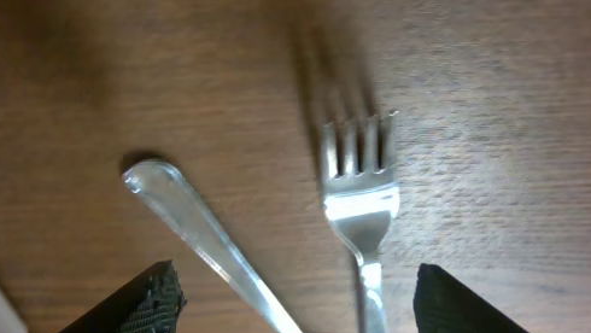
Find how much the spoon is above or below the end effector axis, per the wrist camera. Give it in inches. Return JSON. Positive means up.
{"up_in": 0.1}
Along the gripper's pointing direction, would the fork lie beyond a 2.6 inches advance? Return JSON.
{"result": false}
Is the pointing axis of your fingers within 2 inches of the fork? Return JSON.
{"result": true}
